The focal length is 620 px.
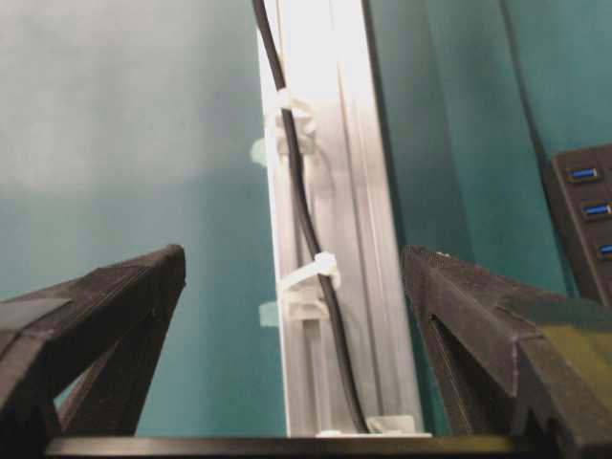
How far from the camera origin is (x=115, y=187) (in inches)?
13.41

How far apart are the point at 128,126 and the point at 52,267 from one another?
90 mm

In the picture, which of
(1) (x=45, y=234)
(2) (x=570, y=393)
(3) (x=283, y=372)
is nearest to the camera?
(2) (x=570, y=393)

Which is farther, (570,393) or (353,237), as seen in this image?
(353,237)

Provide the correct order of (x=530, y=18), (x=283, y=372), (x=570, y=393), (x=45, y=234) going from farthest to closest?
(x=530, y=18) > (x=45, y=234) > (x=283, y=372) > (x=570, y=393)

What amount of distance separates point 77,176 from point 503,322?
0.298 m

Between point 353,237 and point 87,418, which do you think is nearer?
point 87,418

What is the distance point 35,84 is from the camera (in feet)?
1.190

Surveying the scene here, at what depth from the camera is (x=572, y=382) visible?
7.6 centimetres

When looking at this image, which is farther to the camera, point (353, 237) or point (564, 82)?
point (564, 82)

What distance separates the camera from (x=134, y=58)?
14.54 inches

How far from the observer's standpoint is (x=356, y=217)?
1.027 feet

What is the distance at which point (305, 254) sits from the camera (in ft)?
1.008

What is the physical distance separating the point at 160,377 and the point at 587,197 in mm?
234

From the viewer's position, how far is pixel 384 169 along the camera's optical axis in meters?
0.321

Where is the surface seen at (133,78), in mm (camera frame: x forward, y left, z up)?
(365, 99, 94)

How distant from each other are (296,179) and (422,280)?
0.597 ft

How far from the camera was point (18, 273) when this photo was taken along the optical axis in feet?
1.060

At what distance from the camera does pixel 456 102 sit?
0.360 meters

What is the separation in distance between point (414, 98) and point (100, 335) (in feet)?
0.969

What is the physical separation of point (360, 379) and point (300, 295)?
47mm

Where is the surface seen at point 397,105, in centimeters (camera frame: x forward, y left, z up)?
(35.9, -5.5, 7.7)

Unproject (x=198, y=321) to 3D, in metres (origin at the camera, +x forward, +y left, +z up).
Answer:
(0.315, 0.053, -0.042)
